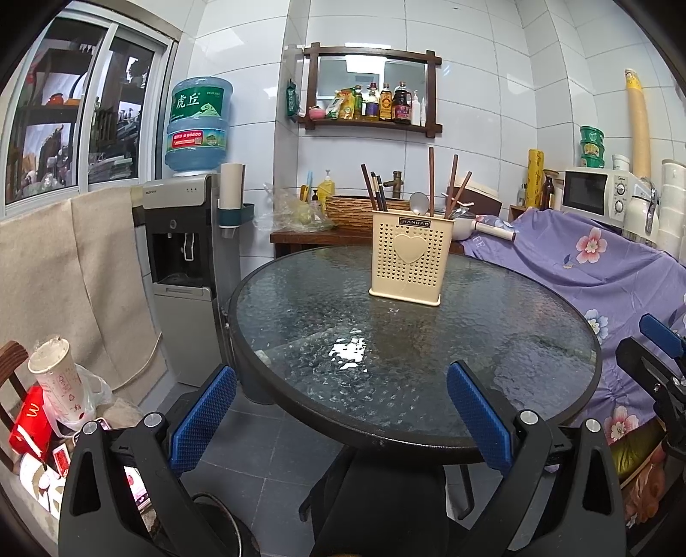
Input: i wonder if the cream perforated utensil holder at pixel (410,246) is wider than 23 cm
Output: No.
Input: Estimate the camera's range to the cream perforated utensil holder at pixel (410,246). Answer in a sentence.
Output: The distance from the camera to the cream perforated utensil holder at pixel (410,246) is 42.8 cm.
